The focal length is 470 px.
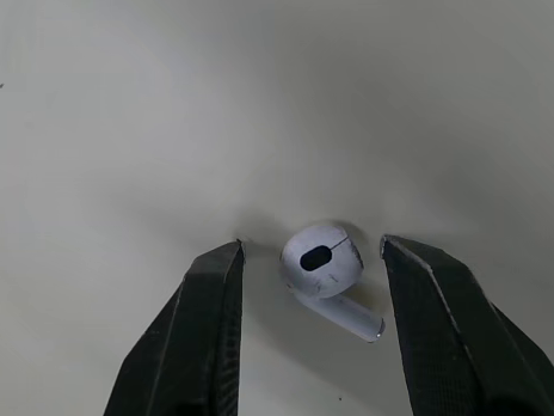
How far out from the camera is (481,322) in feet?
0.22

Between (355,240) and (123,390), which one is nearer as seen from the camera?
(123,390)

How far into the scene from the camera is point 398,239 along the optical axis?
0.10 meters

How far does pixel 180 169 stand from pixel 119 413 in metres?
0.05

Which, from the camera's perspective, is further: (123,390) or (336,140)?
(336,140)

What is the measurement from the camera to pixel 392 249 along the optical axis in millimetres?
98

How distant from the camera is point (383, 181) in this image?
0.10 meters

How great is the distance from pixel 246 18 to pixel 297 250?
4.9cm

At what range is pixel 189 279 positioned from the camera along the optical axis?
0.08 m

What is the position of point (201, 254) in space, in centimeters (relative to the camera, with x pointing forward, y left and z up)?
(10.5, 1.7, -1.0)

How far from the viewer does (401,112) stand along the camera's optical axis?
0.314 feet

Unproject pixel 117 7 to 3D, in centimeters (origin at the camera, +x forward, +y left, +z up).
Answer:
(9.3, 3.2, 4.0)

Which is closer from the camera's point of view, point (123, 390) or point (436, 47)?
point (123, 390)

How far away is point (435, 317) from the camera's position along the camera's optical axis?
0.232ft

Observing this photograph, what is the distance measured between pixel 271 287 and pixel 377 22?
0.199 ft

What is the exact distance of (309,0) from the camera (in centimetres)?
9.1

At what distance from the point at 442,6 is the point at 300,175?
1.71 inches

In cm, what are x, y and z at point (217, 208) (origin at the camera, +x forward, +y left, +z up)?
(10.2, 1.3, 0.0)

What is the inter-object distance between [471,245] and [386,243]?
2.0 cm

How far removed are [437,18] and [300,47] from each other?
27mm

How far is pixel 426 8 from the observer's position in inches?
3.57
